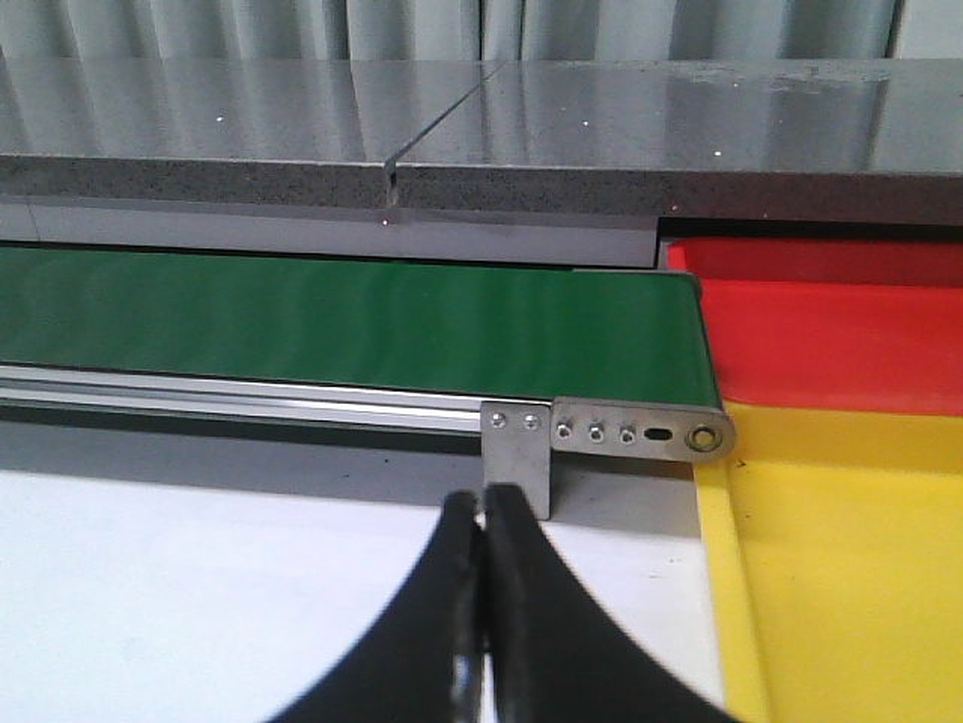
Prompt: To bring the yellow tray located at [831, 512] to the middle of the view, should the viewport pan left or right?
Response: right

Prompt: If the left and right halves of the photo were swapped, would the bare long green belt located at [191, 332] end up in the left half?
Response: no

